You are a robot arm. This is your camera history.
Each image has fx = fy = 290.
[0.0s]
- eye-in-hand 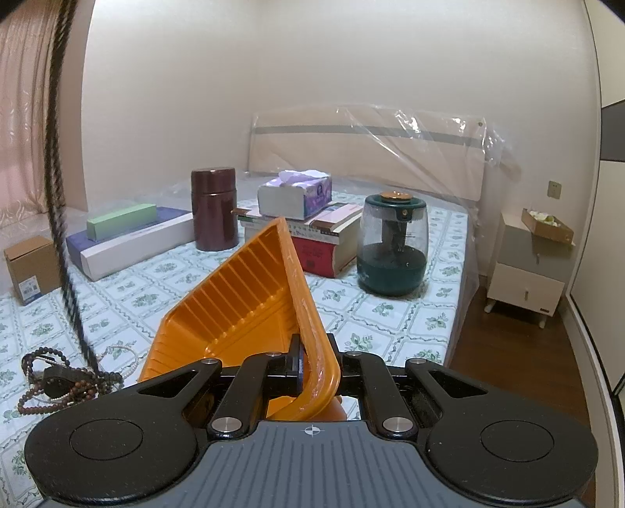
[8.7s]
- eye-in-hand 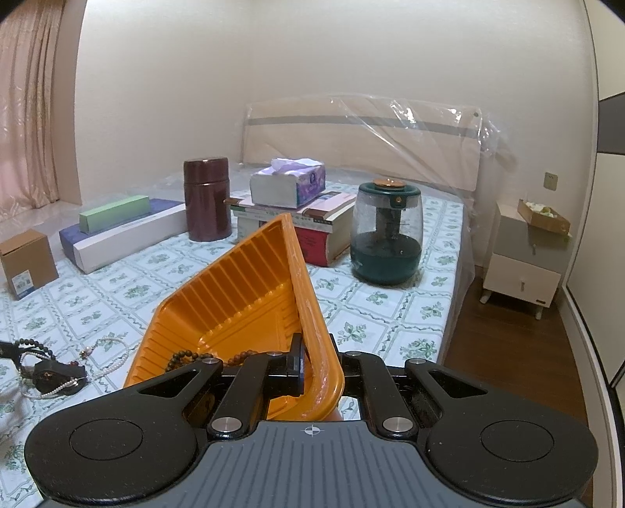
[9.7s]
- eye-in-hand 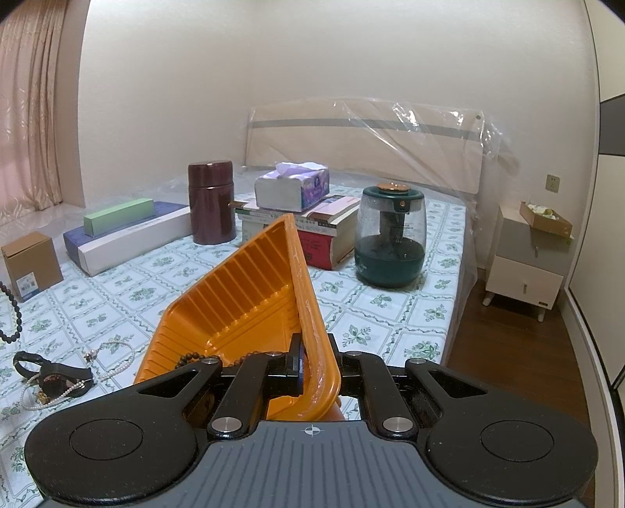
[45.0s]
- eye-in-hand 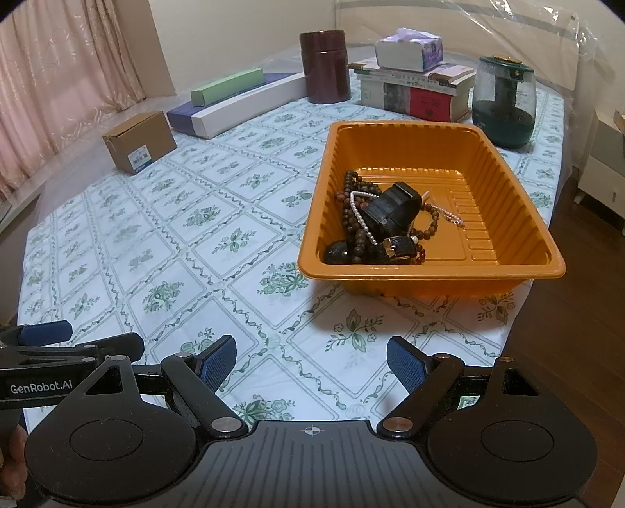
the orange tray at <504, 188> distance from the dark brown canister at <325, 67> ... 0.519 m
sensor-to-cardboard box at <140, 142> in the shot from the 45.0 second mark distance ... 0.496 m
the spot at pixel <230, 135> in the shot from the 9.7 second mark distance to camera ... 1.793 m
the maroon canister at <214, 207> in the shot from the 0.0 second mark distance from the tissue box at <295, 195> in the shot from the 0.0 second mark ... 0.230 m
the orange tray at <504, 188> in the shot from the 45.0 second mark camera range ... 0.243 m
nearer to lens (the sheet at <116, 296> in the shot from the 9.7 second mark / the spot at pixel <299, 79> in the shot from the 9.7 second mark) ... the sheet at <116, 296> in the shot from the 9.7 second mark
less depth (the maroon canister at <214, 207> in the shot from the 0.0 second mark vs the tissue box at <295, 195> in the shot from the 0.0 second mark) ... the tissue box
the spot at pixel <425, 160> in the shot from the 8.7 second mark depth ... 1.389 m
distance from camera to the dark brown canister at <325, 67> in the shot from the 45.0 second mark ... 0.553 m
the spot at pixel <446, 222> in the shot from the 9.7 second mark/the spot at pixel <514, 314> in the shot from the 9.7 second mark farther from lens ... the spot at pixel <514, 314> in the shot from the 9.7 second mark
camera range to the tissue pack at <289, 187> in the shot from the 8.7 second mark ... 0.486 m
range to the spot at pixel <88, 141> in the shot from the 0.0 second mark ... 0.985 m
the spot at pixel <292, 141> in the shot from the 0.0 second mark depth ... 1.775 m
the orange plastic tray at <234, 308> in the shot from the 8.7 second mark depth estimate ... 0.337 m
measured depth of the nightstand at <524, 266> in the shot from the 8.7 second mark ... 1.111 m
